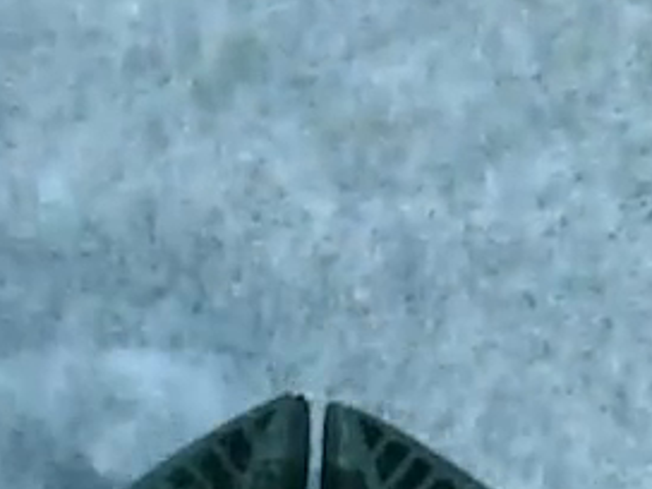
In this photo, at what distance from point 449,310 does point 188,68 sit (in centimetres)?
4.6

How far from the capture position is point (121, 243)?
5.44 inches

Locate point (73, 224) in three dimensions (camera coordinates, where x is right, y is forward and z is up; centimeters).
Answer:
(-3.2, 13.9, 0.3)

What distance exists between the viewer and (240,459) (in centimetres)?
11.7

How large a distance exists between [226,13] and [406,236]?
0.04 metres

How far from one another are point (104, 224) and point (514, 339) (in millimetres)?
54

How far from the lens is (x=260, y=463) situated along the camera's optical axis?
0.370 ft

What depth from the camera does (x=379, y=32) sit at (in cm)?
14.1

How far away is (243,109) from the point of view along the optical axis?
14.0cm

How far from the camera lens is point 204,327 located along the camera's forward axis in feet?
0.45

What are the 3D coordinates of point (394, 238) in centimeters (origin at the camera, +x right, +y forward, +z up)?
(0.9, 13.7, 0.1)

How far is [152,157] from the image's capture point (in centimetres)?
14.0

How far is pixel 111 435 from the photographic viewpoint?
0.443ft

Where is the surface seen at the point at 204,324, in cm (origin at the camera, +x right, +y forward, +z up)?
(-1.5, 13.6, -1.0)

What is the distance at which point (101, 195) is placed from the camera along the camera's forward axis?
13.9 cm

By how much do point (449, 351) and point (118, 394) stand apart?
0.04 meters

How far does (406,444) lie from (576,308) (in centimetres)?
3.4
